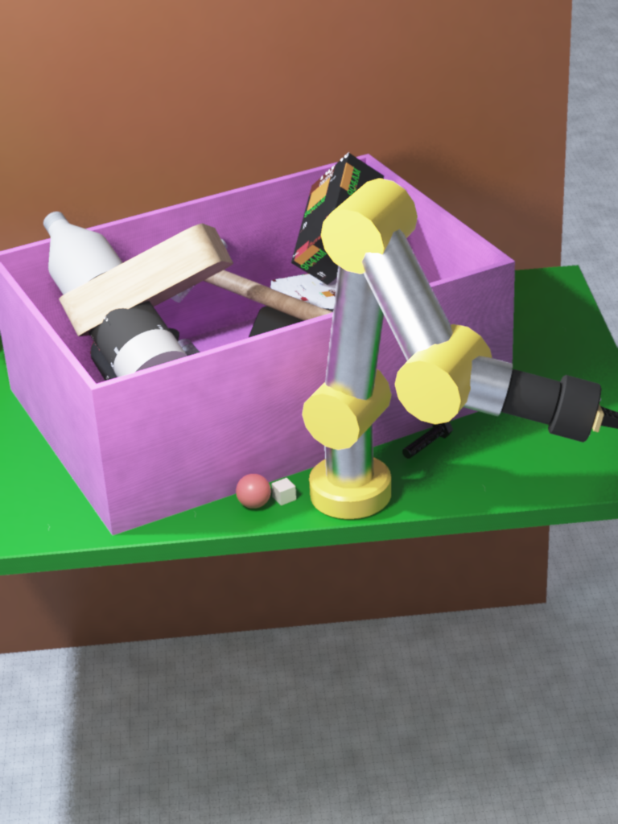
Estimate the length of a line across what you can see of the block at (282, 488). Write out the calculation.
Actual span: about 3.0 cm
Edge pixels: (279, 480), (288, 502)
Apparent span = sqrt((288 - 279)^2 + (502 - 480)^2) = 24 px
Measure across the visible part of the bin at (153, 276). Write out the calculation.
Actual span: about 22.7 cm
Edge pixels: (70, 320), (221, 241)
Apparent span = sqrt((221 - 70)^2 + (320 - 241)^2) = 170 px
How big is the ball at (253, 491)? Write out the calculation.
Actual span: about 4.3 cm
Edge pixels: (253, 474), (253, 508)
Apparent span = 508 - 474 = 34 px
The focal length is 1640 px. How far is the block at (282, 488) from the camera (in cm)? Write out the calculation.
Depth = focal length * actual span / apparent span = 1640 * 3.0 / 24 = 205.0 cm
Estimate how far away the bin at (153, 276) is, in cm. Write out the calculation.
Depth = focal length * actual span / apparent span = 1640 * 22.7 / 170 = 219.0 cm
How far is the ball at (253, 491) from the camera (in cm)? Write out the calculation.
Depth = focal length * actual span / apparent span = 1640 * 4.3 / 34 = 207.4 cm
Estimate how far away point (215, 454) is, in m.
2.100
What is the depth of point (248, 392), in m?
2.077
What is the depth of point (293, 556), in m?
3.101
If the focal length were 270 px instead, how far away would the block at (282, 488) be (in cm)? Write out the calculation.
Depth = focal length * actual span / apparent span = 270 * 3.0 / 24 = 33.8 cm
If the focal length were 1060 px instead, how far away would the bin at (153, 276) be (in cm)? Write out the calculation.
Depth = focal length * actual span / apparent span = 1060 * 22.7 / 170 = 141.5 cm
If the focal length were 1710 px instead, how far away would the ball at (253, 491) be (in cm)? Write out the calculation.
Depth = focal length * actual span / apparent span = 1710 * 4.3 / 34 = 216.3 cm
